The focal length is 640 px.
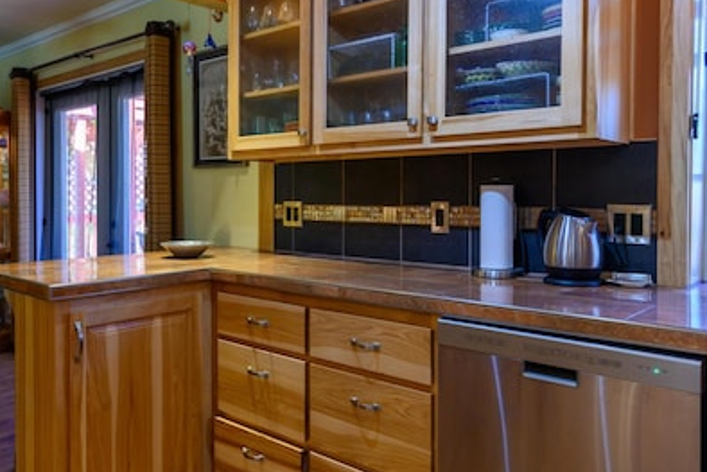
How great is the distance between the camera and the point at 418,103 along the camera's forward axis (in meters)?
2.05

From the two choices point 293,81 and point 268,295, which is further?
point 293,81

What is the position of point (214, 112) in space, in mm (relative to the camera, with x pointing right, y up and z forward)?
(-680, 601, 3079)

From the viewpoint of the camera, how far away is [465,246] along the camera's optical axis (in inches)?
88.5

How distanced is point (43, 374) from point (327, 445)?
0.87m

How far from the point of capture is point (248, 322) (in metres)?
2.09

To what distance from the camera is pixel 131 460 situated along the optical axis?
1.97m

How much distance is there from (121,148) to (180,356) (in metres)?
2.22

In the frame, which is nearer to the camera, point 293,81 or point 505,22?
point 505,22

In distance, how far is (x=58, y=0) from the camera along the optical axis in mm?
3635

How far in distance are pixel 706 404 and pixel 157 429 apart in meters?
1.56

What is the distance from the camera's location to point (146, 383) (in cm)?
201

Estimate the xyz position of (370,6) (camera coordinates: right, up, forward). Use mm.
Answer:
(52, 789, 2250)

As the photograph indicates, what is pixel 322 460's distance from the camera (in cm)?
190

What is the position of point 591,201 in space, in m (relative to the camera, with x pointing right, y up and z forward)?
(0.71, 0.10, 2.02)

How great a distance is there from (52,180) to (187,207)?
1838 mm

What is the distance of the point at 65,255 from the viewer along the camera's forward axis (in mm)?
4465

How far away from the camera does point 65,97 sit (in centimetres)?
435

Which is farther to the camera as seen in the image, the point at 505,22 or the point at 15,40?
the point at 15,40

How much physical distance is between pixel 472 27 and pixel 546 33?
255 mm

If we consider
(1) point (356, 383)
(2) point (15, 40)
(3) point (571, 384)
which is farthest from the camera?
(2) point (15, 40)

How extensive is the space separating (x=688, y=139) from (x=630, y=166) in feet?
0.51

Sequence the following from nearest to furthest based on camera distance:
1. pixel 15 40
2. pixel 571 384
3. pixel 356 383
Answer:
pixel 571 384 → pixel 356 383 → pixel 15 40
